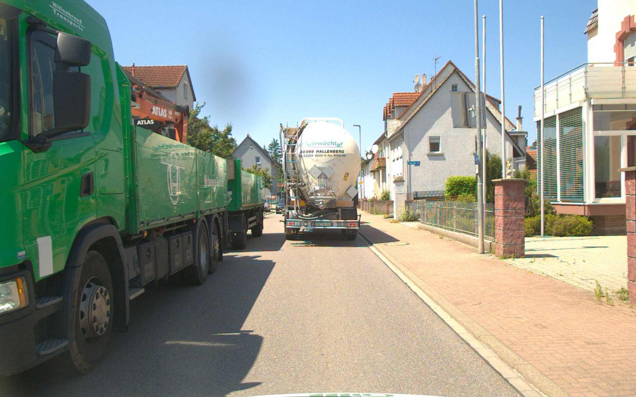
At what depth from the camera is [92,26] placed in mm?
4928

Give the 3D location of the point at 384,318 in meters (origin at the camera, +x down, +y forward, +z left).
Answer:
(1.47, 6.65, -0.76)

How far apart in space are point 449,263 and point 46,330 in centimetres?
901

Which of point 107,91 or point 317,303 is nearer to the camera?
point 107,91

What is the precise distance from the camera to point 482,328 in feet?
19.9

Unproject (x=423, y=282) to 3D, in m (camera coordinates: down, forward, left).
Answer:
(1.45, 9.33, -1.75)

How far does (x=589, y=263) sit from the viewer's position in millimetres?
11047

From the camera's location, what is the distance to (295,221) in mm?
16103

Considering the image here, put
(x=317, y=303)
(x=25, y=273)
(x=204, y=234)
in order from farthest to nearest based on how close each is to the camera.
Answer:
(x=204, y=234) > (x=317, y=303) > (x=25, y=273)

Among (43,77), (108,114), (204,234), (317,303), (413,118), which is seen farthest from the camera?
(413,118)

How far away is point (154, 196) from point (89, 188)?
1691 millimetres

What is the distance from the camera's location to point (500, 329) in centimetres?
606

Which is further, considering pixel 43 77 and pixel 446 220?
pixel 446 220

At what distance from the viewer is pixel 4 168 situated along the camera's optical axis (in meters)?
3.56

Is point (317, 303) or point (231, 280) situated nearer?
point (317, 303)

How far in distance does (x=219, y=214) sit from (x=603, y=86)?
46.6 ft

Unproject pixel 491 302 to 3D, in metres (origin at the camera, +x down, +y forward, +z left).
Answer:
(1.42, 7.47, -2.35)

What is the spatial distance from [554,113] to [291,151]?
1077 centimetres

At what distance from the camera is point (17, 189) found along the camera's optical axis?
3608 millimetres

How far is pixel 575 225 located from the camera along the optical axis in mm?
17796

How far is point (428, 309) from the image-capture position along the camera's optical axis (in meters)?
7.21

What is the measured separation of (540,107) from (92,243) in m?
20.9

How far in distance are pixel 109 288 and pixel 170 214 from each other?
6.62ft
